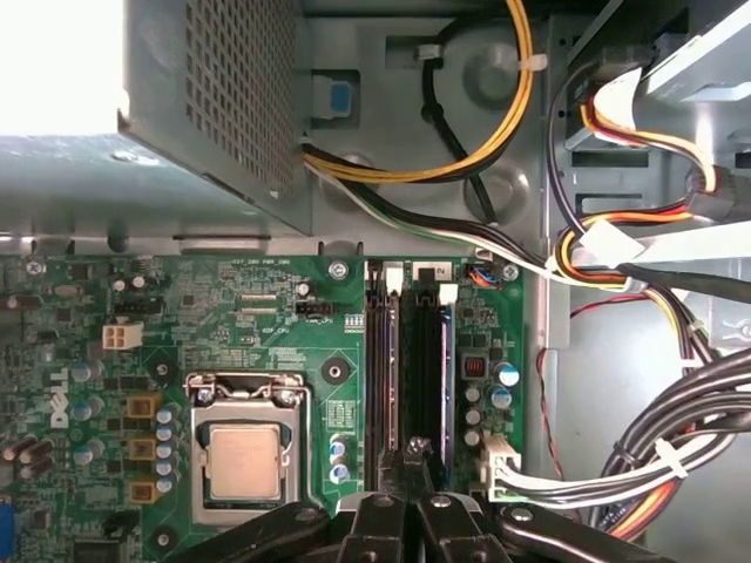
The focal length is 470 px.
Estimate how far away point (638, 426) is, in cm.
15.2
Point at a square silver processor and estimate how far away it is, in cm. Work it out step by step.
Pixel: (243, 472)
Edges: (243, 424), (243, 500)
Span in the image = 500 - 424 = 76 px
Real span ≈ 3.3 cm
Distance from the camera = focal length · real span / span in the image = 470 · 3.3 / 76 = 20.4 cm
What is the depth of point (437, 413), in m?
0.183
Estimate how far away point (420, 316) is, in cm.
18.7
